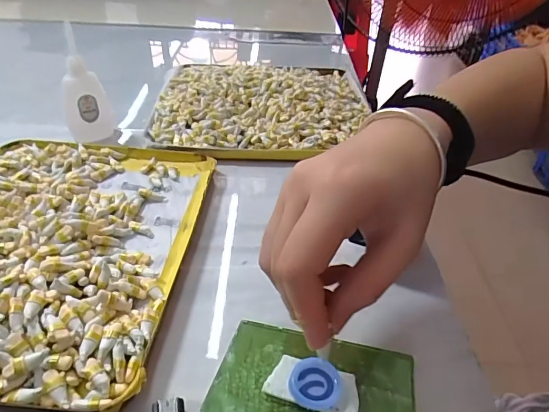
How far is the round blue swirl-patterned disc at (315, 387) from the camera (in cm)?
21.7
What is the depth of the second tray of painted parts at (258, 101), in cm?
47.8
